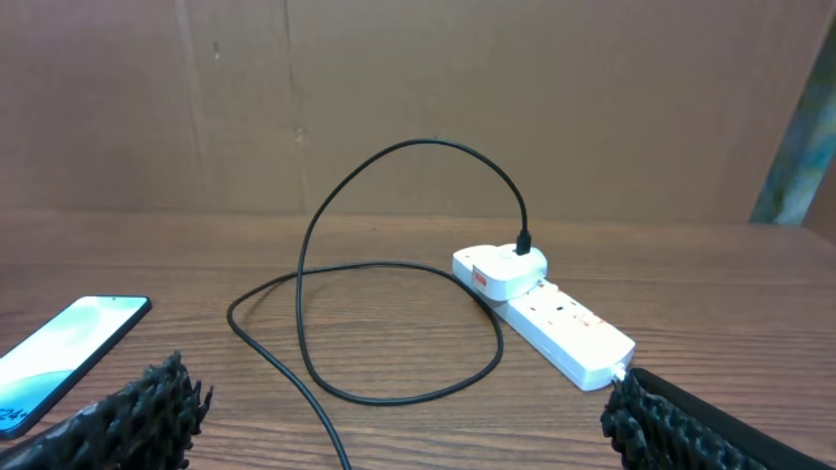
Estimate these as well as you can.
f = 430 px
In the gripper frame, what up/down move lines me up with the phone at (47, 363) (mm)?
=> down: 168 mm
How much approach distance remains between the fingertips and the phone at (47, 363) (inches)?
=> 7.6 in
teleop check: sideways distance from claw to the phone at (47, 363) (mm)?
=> left: 300 mm
